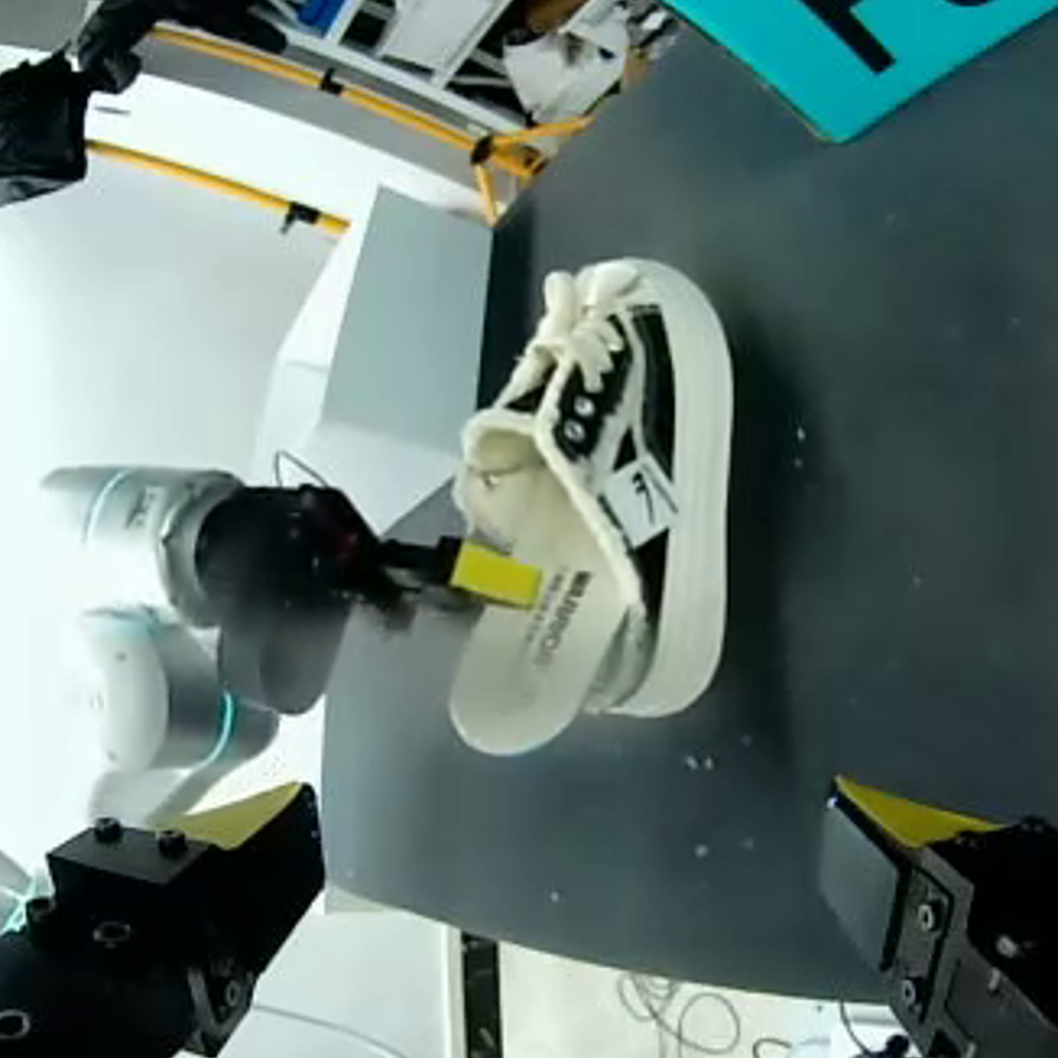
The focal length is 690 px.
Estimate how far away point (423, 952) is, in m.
1.614
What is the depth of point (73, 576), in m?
0.361
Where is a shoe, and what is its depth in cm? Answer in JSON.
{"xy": [595, 465], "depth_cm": 30.9}
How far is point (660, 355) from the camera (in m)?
0.339
